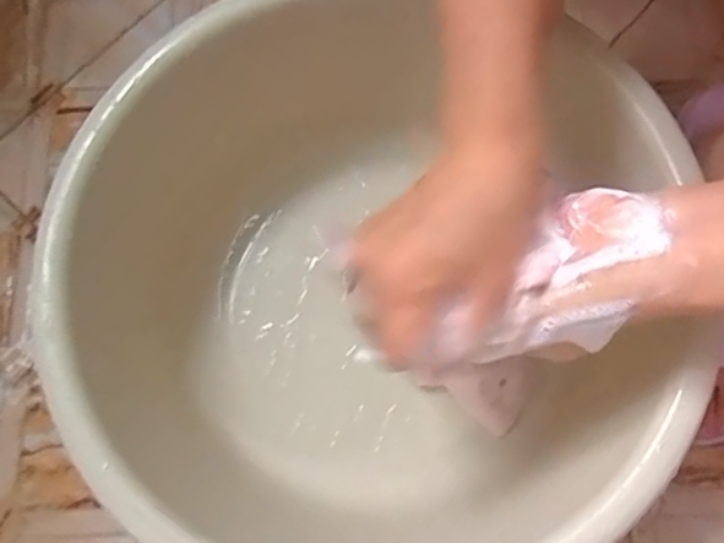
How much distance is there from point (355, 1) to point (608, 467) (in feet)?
1.03

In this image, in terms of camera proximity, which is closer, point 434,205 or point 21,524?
point 434,205

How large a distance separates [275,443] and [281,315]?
0.09 metres

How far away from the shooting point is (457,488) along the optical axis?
437mm

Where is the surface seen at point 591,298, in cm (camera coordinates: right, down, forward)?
(10.0, 1.1, 29.5)

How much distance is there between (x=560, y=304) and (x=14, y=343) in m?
0.39

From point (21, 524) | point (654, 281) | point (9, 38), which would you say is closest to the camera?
point (654, 281)

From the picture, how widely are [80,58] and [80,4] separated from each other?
0.174 ft

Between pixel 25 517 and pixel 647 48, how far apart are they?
0.57 metres

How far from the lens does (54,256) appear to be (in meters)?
0.37

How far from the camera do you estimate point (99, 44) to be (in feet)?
1.84

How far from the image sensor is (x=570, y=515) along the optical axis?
33.0cm

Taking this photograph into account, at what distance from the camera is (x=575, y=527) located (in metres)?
0.33

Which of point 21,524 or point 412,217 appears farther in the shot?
point 21,524

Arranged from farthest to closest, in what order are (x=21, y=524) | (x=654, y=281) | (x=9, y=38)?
(x=9, y=38) > (x=21, y=524) > (x=654, y=281)

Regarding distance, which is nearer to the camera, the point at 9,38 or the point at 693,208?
the point at 693,208

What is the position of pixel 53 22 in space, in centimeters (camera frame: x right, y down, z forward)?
(-25.5, -20.7, 57.4)

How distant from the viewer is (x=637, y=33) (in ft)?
1.77

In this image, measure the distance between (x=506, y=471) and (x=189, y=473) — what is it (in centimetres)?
20.2

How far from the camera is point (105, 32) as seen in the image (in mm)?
565

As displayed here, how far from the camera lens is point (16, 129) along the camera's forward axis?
54.2 cm

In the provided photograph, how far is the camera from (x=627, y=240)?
0.972 ft

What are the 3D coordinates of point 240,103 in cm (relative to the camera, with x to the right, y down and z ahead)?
(-7.9, -11.1, 45.0)
